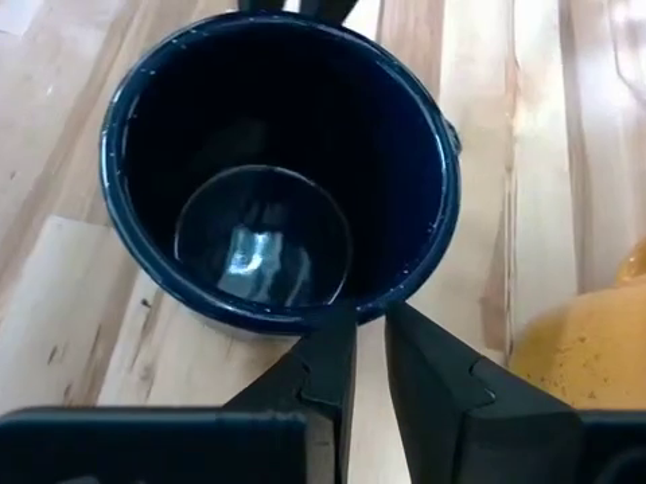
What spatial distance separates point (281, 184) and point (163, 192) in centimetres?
4.6

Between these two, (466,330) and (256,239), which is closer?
(256,239)

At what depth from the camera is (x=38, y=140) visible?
204 mm

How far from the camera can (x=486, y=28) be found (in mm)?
292

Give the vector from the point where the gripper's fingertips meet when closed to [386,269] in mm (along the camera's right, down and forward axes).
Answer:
(7, -12, 27)

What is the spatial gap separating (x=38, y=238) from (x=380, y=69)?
0.158 metres

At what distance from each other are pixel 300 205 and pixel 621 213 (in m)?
0.208

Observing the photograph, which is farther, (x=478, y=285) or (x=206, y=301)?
(x=478, y=285)

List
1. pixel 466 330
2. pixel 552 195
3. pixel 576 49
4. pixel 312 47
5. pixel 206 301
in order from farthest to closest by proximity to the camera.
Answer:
1. pixel 576 49
2. pixel 552 195
3. pixel 466 330
4. pixel 312 47
5. pixel 206 301

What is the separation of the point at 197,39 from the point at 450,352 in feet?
0.340

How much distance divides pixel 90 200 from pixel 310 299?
0.376 ft

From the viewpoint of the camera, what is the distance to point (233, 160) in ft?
0.535

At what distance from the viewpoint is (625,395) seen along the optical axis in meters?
0.134

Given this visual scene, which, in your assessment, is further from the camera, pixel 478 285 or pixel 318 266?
pixel 478 285

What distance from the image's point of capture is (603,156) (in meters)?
0.270

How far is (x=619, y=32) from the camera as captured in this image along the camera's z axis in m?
0.319

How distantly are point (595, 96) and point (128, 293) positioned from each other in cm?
31.0

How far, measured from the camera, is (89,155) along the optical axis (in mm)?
206

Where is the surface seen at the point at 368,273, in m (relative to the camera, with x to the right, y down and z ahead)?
(0.016, 0.011, 0.149)

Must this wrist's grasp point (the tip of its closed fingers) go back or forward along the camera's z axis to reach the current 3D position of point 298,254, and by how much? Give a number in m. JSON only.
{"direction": "forward", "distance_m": 0.054}

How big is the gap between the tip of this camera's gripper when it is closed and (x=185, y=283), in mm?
47

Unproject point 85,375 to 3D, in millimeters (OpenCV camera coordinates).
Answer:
(-93, 53, 173)

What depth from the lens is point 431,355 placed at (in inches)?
2.92

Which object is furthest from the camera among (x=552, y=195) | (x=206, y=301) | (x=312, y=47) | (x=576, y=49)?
(x=576, y=49)

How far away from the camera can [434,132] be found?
127 millimetres

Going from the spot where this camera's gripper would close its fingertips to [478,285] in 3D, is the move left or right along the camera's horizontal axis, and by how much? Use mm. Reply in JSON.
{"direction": "right", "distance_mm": 66}

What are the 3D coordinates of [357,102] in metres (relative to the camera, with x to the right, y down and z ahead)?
(0.011, -0.045, 0.142)
